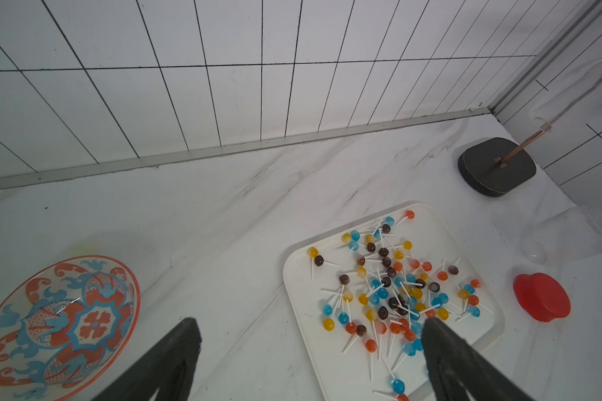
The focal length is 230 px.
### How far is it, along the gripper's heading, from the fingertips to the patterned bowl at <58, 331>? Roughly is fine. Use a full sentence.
Looking down the gripper's axis, the fingertips are behind the patterned bowl at <58, 331> by 9 cm.

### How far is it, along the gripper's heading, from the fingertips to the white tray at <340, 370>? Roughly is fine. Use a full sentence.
Looking down the gripper's axis, the fingertips are behind the white tray at <340, 370> by 10 cm.

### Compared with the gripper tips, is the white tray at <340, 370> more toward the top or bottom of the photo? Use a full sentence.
The white tray at <340, 370> is nearer the bottom of the photo than the gripper tips.

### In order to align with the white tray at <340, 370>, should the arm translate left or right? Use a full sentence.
Relative to the gripper, the white tray at <340, 370> is on the right.

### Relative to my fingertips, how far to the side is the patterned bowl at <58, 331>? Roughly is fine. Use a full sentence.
The left/right gap between the gripper fingers and the patterned bowl at <58, 331> measures 26 cm left.

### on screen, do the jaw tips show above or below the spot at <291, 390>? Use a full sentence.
In the image, the jaw tips are above the spot at <291, 390>.

